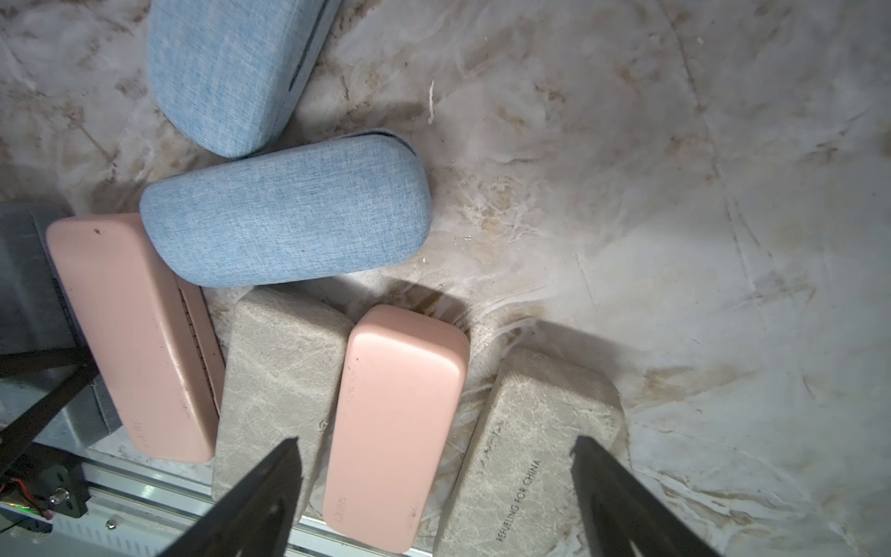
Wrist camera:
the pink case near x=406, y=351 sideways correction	Left by 0.019 m.
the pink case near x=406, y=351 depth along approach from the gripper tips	0.070 m.
